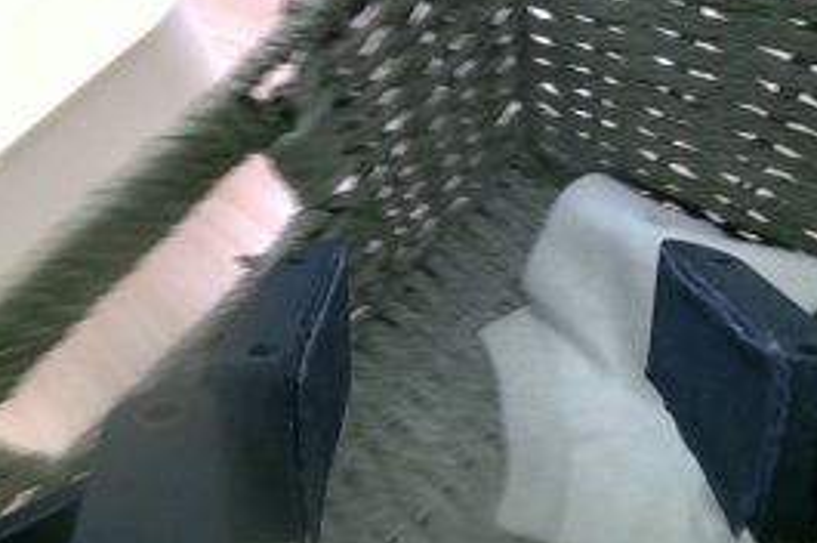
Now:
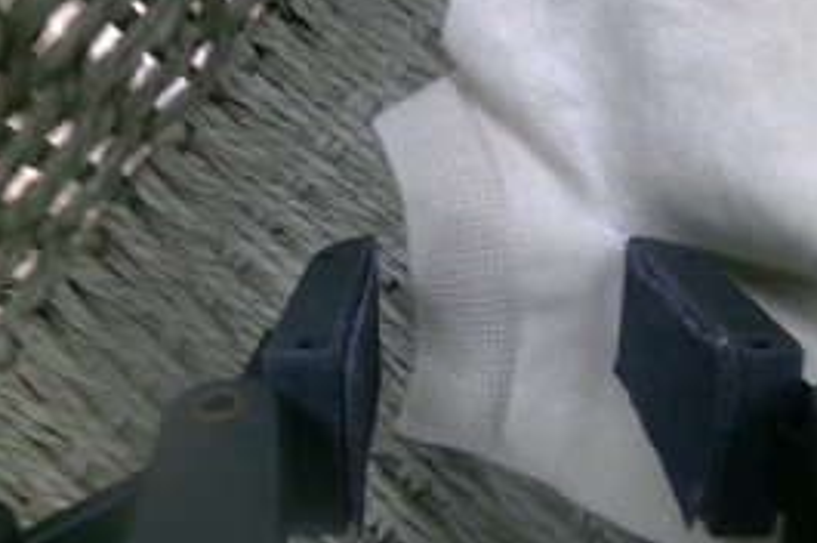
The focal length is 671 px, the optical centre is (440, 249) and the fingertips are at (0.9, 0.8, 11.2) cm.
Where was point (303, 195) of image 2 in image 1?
[431, 378]
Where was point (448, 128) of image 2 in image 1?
[526, 335]
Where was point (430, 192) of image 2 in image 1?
[514, 372]
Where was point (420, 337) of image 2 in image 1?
[508, 467]
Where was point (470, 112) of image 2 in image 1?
[538, 326]
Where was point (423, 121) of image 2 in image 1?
[511, 331]
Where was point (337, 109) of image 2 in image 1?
[454, 326]
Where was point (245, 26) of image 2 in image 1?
[402, 275]
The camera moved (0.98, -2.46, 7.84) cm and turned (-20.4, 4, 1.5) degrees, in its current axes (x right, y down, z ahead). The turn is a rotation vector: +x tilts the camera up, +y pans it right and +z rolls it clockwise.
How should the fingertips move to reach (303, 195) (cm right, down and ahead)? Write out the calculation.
Match in image 1: (431, 378)
Lens distortion: small
With the camera's turn undone = (431, 378) rotated by (20.4, -4, -1.5) degrees = (384, 137)
Parallax in x = 384 - 303 = 81 px
Pixels from centre = 384 - 440 = -56 px
Depth = (focal length · move right - pixels from centre · move ahead) / parallax = (671 · 0.98 - (-56) · 7.84) / 81 = (657.58 - (-439.04)) / 81 = 1096.62 / 81 = 13.5 cm
Right of the camera = (x - centre x) · depth / focal length = (303 - 440) · 13.5 / 671 = -2.8 cm
Down from the camera = (y - centre y) · depth / focal length = (195 - 249) · 13.5 / 671 = -1.1 cm
From the fingertips = (right, down, depth) - fingertips = (-2.8, -1.1, 13.5) - (0.9, 0.8, 11.2) = (-3.7, -1.9, 2.3) cm
Is that point where the fingertips would close? no
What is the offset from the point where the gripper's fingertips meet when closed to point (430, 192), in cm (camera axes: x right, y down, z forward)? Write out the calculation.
Match in image 1: (514, 372)
Lens distortion: small
With the camera's turn undone = (514, 372) rotated by (20.4, -4, -1.5) degrees = (466, 129)
Parallax in y = 129 - 192 = -63 px
Pixels from centre = 129 - 249 = -120 px
Depth = (focal length · move down - pixels from centre · move ahead) / parallax = (671 · (-2.46) - (-120) · 7.84) / (-63) = (-1650.66 - (-940.8)) / (-63) = -709.86 / (-63) = 11.3 cm
Right of the camera = (x - centre x) · depth / focal length = (430 - 440) · 11.3 / 671 = -0.2 cm
Down from the camera = (y - centre y) · depth / focal length = (192 - 249) · 11.3 / 671 = -1.0 cm
From the fingertips = (right, down, depth) - fingertips = (-0.2, -1.0, 11.3) - (0.9, 0.8, 11.2) = (-1.1, -1.8, 0.1) cm
Is that point where the fingertips would close? maybe
